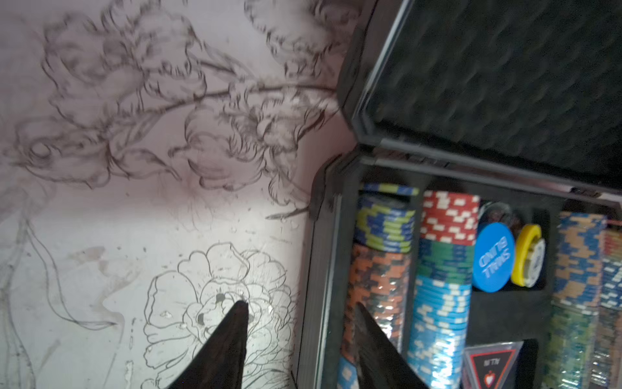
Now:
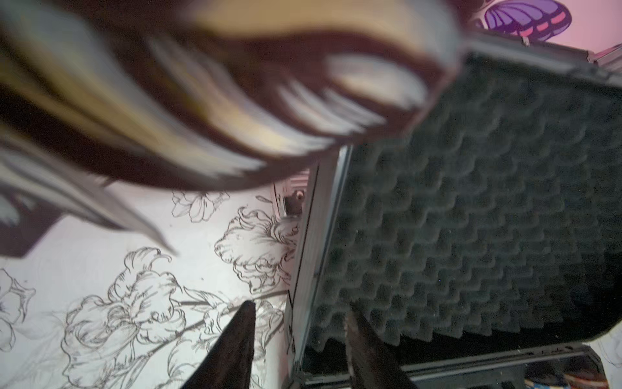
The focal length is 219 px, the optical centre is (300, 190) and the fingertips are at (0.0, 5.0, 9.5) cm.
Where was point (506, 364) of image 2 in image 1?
[549, 192]
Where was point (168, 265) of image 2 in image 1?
[182, 7]
